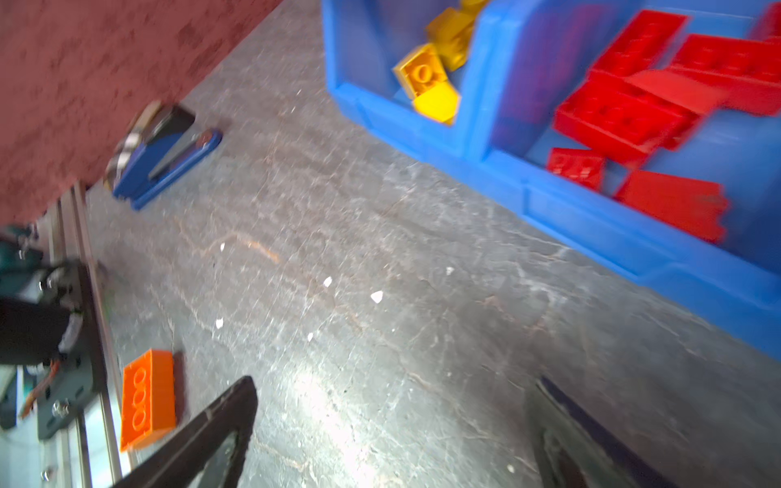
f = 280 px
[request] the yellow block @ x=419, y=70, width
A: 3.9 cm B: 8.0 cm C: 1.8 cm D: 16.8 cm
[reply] A
